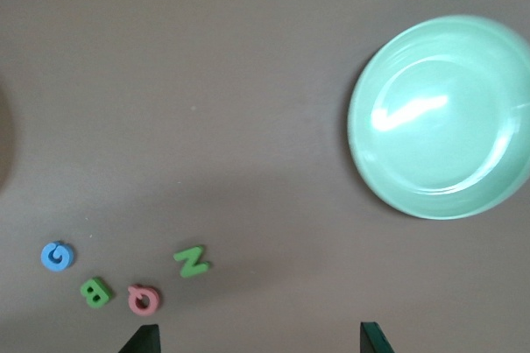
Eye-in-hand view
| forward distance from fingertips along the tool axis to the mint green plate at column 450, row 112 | 206 mm |
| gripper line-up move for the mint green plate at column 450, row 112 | Right: 190 mm / up: 135 mm |
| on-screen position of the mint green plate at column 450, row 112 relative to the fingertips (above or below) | Above |
